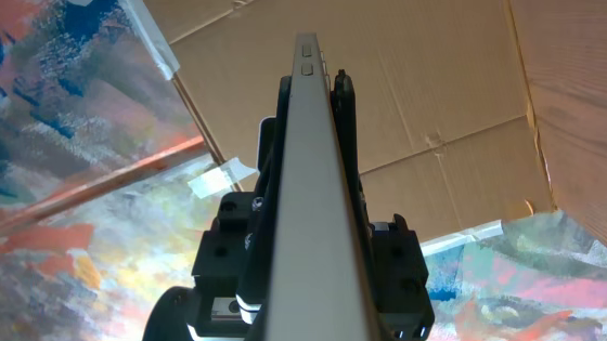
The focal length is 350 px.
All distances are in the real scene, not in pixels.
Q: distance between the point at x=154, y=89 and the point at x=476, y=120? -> 62.8 centimeters.
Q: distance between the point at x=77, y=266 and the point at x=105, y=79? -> 51.0 centimeters.
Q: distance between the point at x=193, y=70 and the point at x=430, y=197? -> 54.0 centimeters.
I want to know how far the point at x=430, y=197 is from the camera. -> 73.1 centimeters.
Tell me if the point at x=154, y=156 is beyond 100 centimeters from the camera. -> No.
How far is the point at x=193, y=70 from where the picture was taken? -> 67.5 centimeters.
